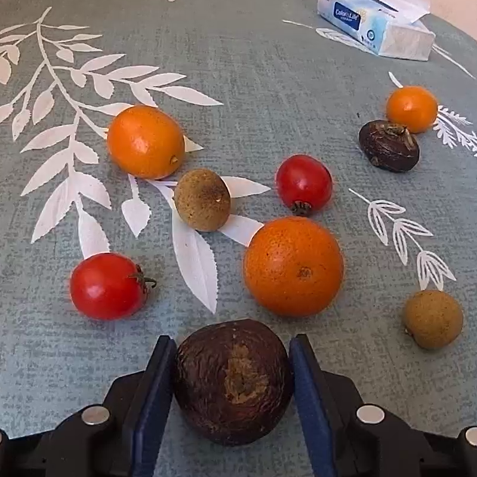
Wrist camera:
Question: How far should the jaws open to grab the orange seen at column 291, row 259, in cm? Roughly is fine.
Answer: Looks like 4 cm.

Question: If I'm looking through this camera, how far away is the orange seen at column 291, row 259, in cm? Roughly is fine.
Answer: Somewhere near 13 cm.

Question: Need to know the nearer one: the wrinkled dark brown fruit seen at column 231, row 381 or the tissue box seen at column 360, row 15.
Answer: The wrinkled dark brown fruit sits closer.

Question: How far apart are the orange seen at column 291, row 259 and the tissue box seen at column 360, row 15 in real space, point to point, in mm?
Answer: Roughly 343 mm in a straight line.

